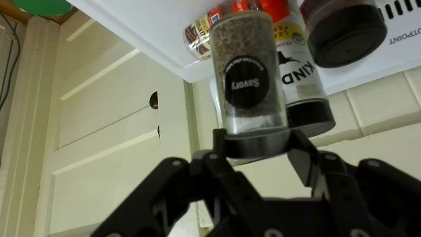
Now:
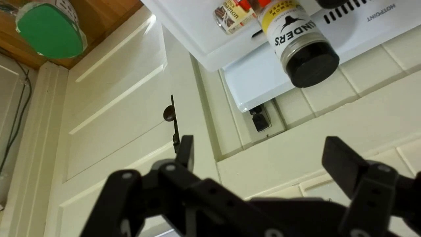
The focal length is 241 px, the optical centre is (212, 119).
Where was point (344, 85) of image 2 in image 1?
[347, 113]
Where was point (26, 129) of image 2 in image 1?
[16, 90]
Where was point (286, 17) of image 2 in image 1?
[278, 53]
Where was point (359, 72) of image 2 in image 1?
[367, 100]
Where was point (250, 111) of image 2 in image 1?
hidden
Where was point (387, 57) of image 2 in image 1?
[405, 87]
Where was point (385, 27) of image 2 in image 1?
[411, 54]
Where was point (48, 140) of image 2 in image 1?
[39, 104]
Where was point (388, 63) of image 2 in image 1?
[405, 95]
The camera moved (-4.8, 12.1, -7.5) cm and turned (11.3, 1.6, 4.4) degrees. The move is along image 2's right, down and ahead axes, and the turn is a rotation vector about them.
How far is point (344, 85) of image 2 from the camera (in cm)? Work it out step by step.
In image 1: (347, 113)
Lens distortion: small
Corrected for the turn = (347, 113) rotated by (-11.3, -1.6, -4.4) degrees = (341, 150)
Disparity in y = 150 - 85 = 65 px
Pixels from centre = 150 - 119 = 31 px
Depth = (focal length × move down - pixels from centre × move ahead) / disparity = (241 × 12.1 - 31 × (-7.5)) / 65 = (2916.1 - (-232.5)) / 65 = 3148.6 / 65 = 48.4 cm
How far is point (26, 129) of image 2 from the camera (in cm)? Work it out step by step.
In image 1: (16, 90)
Lens distortion: small
Corrected for the turn = (16, 90) rotated by (-11.3, -1.6, -4.4) degrees = (4, 153)
Disparity in y = 153 - 129 = 24 px
Pixels from centre = 153 - 119 = 34 px
Depth = (focal length × move down - pixels from centre × move ahead) / disparity = (241 × 12.1 - 34 × (-7.5)) / 24 = (2916.1 - (-255)) / 24 = 3171.1 / 24 = 132.1 cm
